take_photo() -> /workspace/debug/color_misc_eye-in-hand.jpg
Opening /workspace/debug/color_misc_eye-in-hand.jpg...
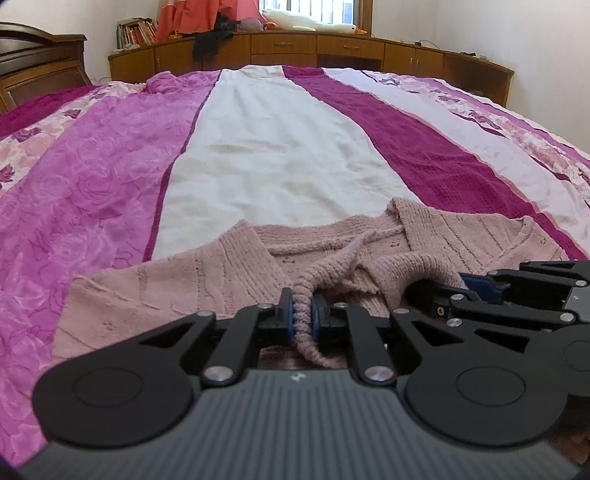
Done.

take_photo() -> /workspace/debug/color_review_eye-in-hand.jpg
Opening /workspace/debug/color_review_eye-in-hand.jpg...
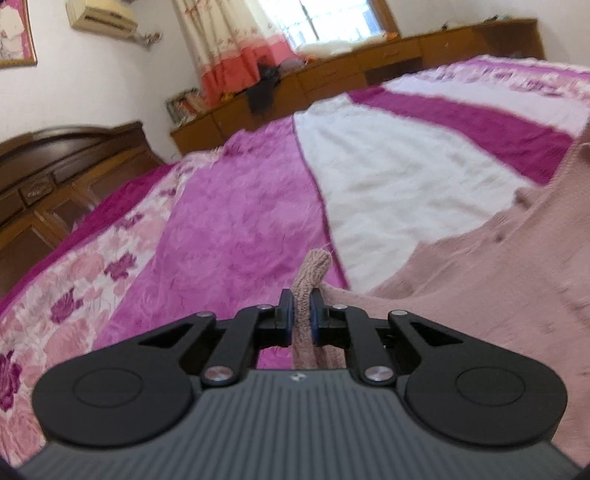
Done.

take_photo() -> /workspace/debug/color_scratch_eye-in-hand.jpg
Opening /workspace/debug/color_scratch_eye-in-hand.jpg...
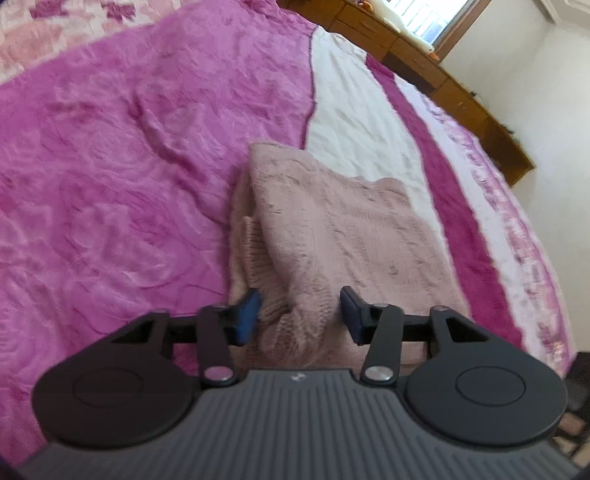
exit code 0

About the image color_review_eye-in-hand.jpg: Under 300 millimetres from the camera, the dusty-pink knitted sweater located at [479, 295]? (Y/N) Y.
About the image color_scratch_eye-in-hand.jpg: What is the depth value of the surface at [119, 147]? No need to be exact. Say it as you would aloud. Two hundred five millimetres.
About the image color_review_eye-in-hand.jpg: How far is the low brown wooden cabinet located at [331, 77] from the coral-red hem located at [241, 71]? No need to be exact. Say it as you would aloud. Seven hundred fifty millimetres.
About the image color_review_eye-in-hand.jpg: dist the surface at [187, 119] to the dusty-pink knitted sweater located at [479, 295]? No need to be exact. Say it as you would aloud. Two thousand five hundred fourteen millimetres.
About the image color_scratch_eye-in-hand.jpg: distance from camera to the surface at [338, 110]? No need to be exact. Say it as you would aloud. Four hundred seventy-eight millimetres.
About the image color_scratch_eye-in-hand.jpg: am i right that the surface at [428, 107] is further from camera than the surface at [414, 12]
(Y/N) N.
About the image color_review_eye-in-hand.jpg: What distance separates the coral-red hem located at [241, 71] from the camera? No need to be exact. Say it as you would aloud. One thousand nine hundred eighty-seven millimetres.
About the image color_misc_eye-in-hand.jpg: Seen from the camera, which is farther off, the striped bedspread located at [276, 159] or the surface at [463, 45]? The surface at [463, 45].
